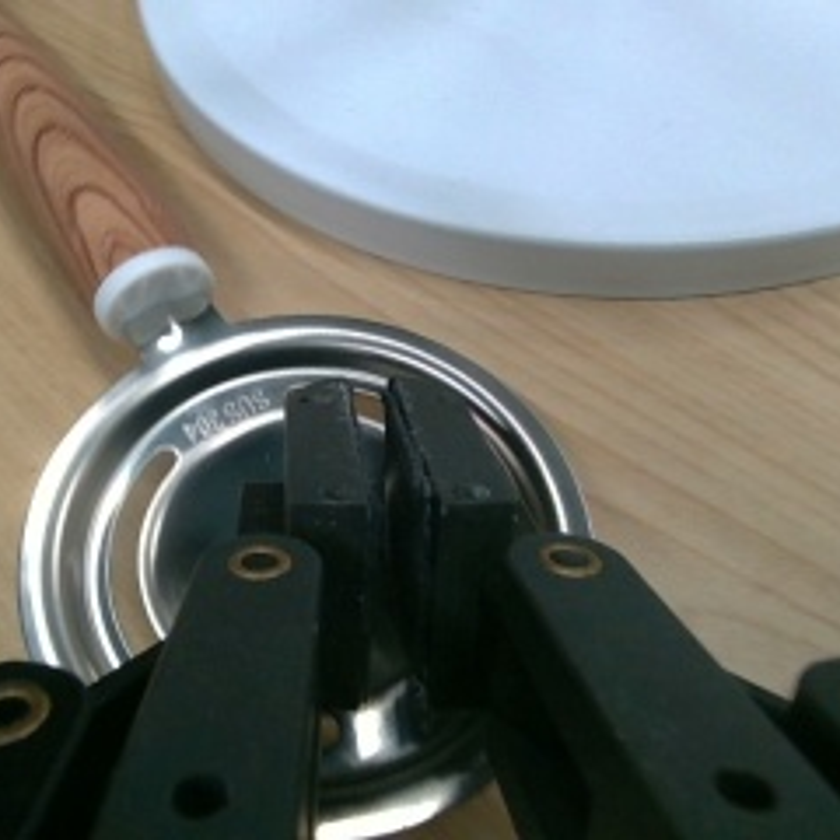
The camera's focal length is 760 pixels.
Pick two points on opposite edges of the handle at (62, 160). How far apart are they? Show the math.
Actual size ≈ 1.7 cm
Opposite edges: (22, 187), (104, 134)
Apparent size = √((104 − 22)² + (187 − 134)²) = 98 px
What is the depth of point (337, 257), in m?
0.137
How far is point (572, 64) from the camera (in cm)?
14.1
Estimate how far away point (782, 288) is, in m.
0.123
